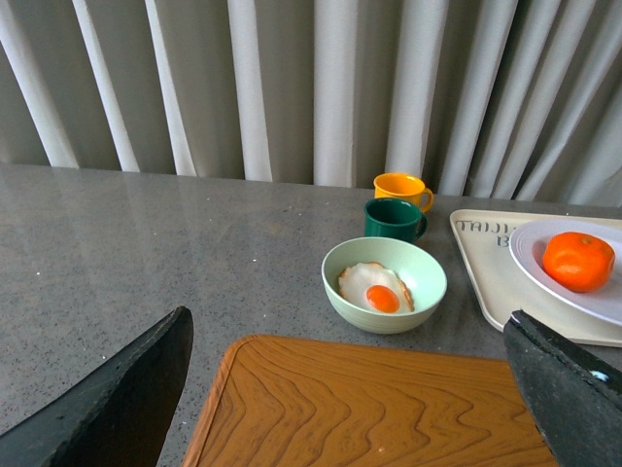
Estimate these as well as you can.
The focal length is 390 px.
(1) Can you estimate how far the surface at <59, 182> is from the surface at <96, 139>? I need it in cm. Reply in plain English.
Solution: The surface at <59, 182> lies at a distance from the surface at <96, 139> of about 11.1 cm.
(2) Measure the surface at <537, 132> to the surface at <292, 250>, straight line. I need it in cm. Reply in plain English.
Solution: From the surface at <537, 132> to the surface at <292, 250> it is 43.6 cm.
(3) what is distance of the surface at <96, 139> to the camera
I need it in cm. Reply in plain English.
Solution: The surface at <96, 139> sits 76.2 cm from the camera.
